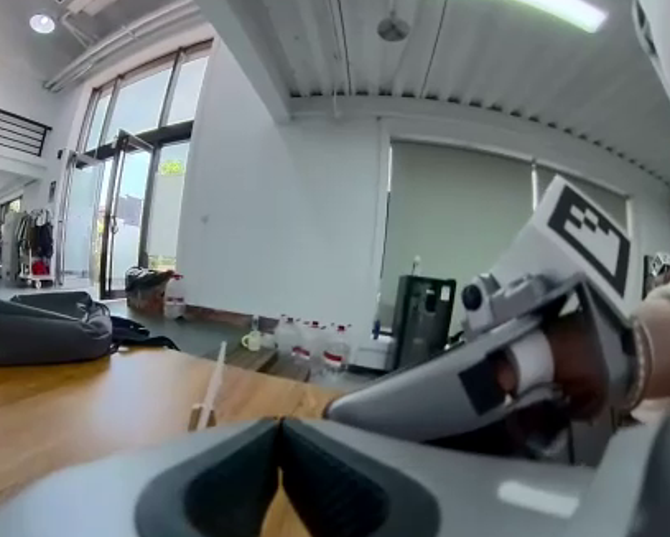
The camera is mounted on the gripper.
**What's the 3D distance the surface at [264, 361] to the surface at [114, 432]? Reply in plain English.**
The actual distance between the surface at [264, 361] and the surface at [114, 432] is close to 187 centimetres.

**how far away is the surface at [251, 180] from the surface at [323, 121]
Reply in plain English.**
Going straight from the surface at [323, 121] to the surface at [251, 180] covers 104 centimetres.

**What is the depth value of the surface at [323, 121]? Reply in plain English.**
The surface at [323, 121] sits 262 centimetres from the camera.

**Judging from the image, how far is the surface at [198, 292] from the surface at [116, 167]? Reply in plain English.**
In the real scene, the surface at [198, 292] and the surface at [116, 167] are separated by 221 centimetres, point to point.

